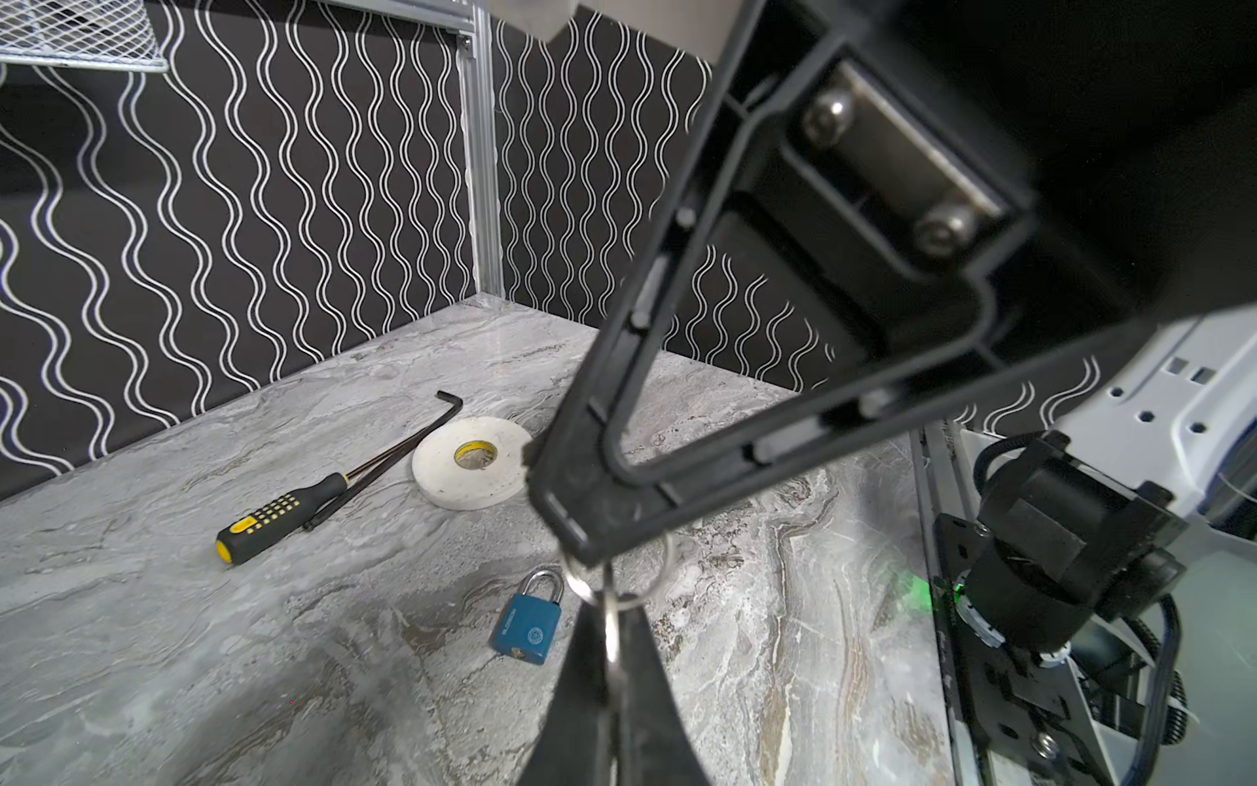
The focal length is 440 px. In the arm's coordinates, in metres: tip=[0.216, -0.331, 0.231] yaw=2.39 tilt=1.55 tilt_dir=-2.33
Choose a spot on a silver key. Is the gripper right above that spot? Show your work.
Silver key: at (613, 639)
Spot straight below the gripper: (614, 621)
Offset right in the picture ≈ -0.001 m
Offset up in the picture ≈ -0.011 m
Picture right, in the arm's axes = (cos(yaw), sin(yaw)) = (cos(2.39), sin(2.39)) = (-0.731, 0.683)
Picture up, in the arm's axes = (-sin(yaw), cos(yaw)) = (-0.683, -0.731)
Move = offset right * picture right + offset up * picture up = -0.001 * (-0.731, 0.683) + (-0.011) * (-0.683, -0.731) = (0.008, 0.007) m
Target = tip + move = (0.216, -0.331) + (0.008, 0.007) = (0.224, -0.324) m
Distance to move = sqrt(0.008^2 + 0.007^2) = 0.011 m
Lined up (within 0.02 m)? 0.011 < 0.02, so yes
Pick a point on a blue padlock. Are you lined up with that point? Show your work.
Blue padlock: at (528, 623)
Spot straight below the gripper: (614, 621)
Offset right in the picture ≈ -0.045 m
Offset up in the picture ≈ 0.133 m
Picture right, in the arm's axes = (cos(yaw), sin(yaw)) = (cos(2.39), sin(2.39)) = (-0.731, 0.683)
Picture up, in the arm's axes = (-sin(yaw), cos(yaw)) = (-0.683, -0.731)
Move = offset right * picture right + offset up * picture up = -0.045 * (-0.731, 0.683) + 0.133 * (-0.683, -0.731) = (-0.058, -0.128) m
Target = tip + move = (0.216, -0.331) + (-0.058, -0.128) = (0.158, -0.459) m
Distance to move = sqrt((-0.058)^2 + (-0.128)^2) = 0.141 m
Lined up (within 0.02 m)? 0.141 >= 0.02, so no
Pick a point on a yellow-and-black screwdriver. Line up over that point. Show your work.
Yellow-and-black screwdriver: at (285, 509)
Spot straight below the gripper: (614, 621)
Offset right in the picture ≈ -0.249 m
Offset up in the picture ≈ 0.207 m
Picture right, in the arm's axes = (cos(yaw), sin(yaw)) = (cos(2.39), sin(2.39)) = (-0.731, 0.683)
Picture up, in the arm's axes = (-sin(yaw), cos(yaw)) = (-0.683, -0.731)
Move = offset right * picture right + offset up * picture up = -0.249 * (-0.731, 0.683) + 0.207 * (-0.683, -0.731) = (0.041, -0.321) m
Target = tip + move = (0.216, -0.331) + (0.041, -0.321) = (0.257, -0.652) m
Distance to move = sqrt(0.041^2 + (-0.321)^2) = 0.324 m
Lined up to begin with (within 0.02 m)? 0.324 >= 0.02, so no
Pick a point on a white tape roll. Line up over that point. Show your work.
White tape roll: at (473, 462)
Spot straight below the gripper: (614, 621)
Offset right in the picture ≈ -0.127 m
Offset up in the picture ≈ 0.295 m
Picture right, in the arm's axes = (cos(yaw), sin(yaw)) = (cos(2.39), sin(2.39)) = (-0.731, 0.683)
Picture up, in the arm's axes = (-sin(yaw), cos(yaw)) = (-0.683, -0.731)
Move = offset right * picture right + offset up * picture up = -0.127 * (-0.731, 0.683) + 0.295 * (-0.683, -0.731) = (-0.109, -0.302) m
Target = tip + move = (0.216, -0.331) + (-0.109, -0.302) = (0.107, -0.633) m
Distance to move = sqrt((-0.109)^2 + (-0.302)^2) = 0.321 m
Lined up to begin with (within 0.02 m)? 0.321 >= 0.02, so no
